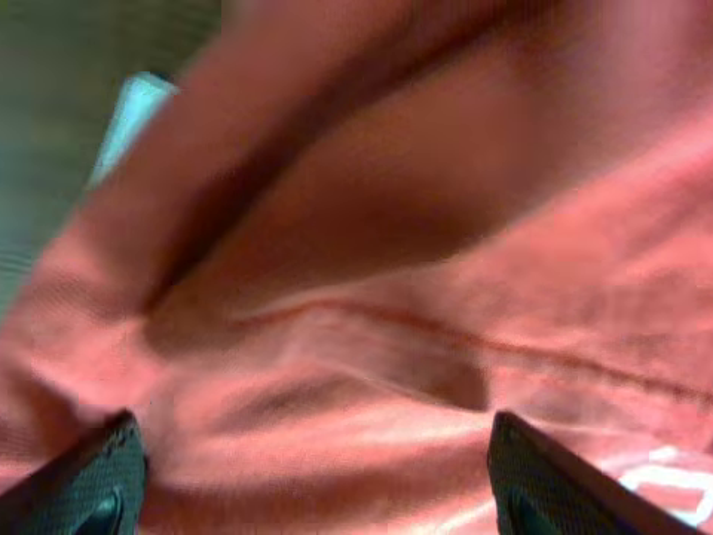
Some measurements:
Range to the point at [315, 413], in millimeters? 102 millimeters or so.
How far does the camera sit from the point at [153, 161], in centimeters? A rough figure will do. About 8 centimeters.
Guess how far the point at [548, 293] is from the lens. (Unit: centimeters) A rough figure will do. It's 12 centimeters away.
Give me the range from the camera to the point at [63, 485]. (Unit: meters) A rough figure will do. Its depth is about 0.06 meters.
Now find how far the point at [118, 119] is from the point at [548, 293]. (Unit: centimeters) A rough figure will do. That's roughly 10 centimeters.
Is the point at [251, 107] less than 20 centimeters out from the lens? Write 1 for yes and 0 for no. 1
